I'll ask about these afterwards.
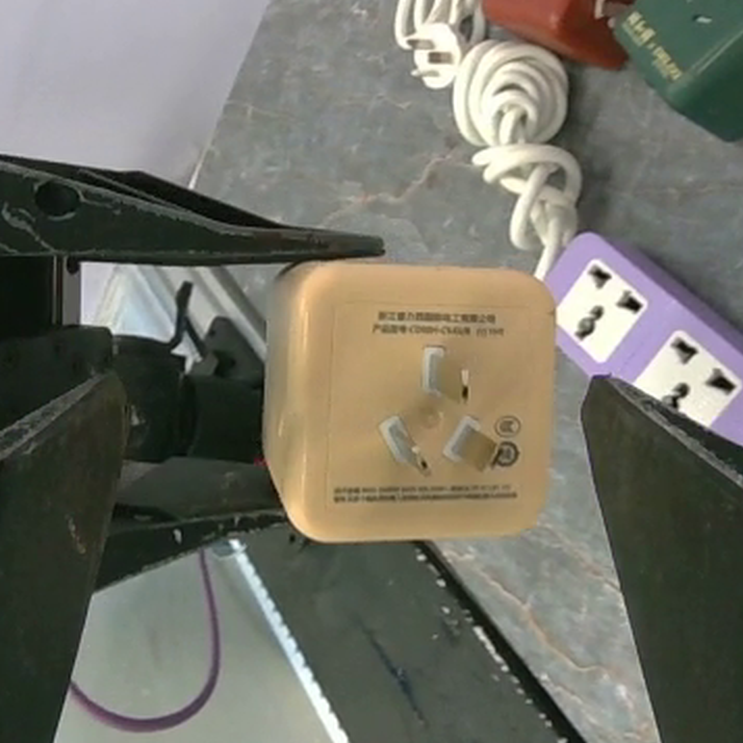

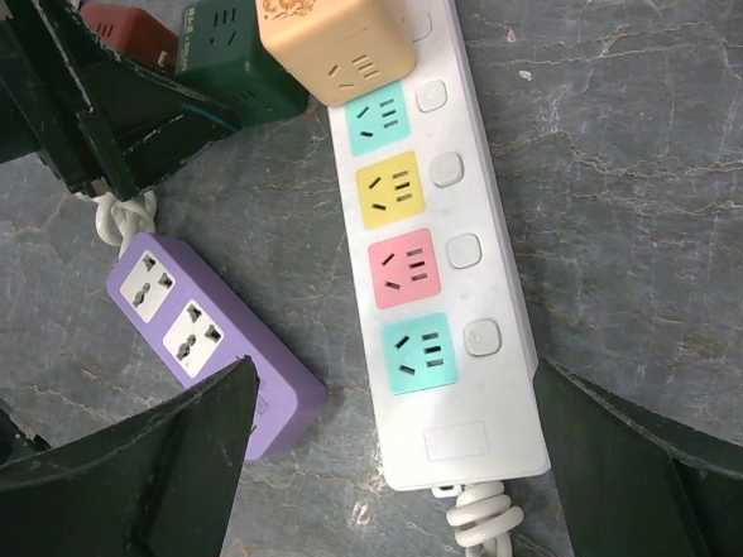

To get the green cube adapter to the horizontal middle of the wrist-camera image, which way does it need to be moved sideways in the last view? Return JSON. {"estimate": "right"}
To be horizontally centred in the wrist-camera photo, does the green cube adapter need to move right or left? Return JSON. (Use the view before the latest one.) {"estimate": "left"}
